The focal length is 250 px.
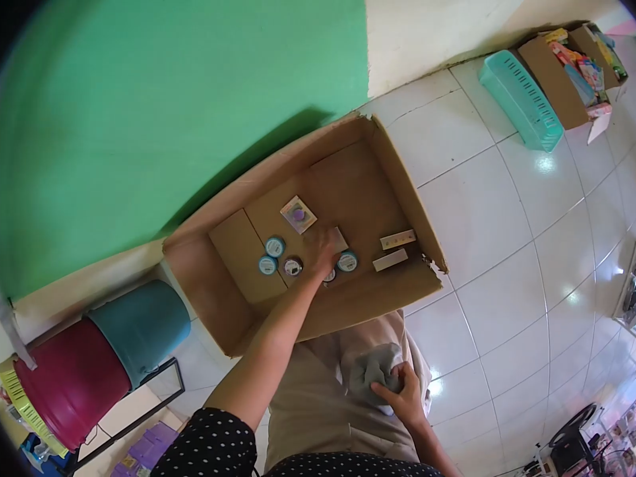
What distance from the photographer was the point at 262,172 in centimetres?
47.0

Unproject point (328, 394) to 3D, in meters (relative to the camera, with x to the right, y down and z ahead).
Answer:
(0.017, 0.315, 0.421)

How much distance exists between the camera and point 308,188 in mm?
629

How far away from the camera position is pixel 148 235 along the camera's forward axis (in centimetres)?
49.4

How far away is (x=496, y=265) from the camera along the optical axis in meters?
0.56

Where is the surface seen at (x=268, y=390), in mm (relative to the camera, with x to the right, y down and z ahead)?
(-57, 165, 225)

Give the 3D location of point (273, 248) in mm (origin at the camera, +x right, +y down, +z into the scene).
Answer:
(-119, 26, 653)

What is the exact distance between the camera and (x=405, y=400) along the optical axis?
0.29 meters

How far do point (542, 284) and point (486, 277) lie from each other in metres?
0.25

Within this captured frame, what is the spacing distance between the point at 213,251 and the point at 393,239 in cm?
49.8

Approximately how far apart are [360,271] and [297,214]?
0.22 metres

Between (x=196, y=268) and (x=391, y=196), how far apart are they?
1.702 feet

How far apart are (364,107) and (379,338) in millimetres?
551

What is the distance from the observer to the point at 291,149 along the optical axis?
1.405 ft

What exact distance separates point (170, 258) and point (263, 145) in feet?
1.17

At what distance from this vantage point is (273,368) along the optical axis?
0.826ft

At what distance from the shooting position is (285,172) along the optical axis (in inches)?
21.67

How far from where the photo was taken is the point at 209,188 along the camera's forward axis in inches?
20.02
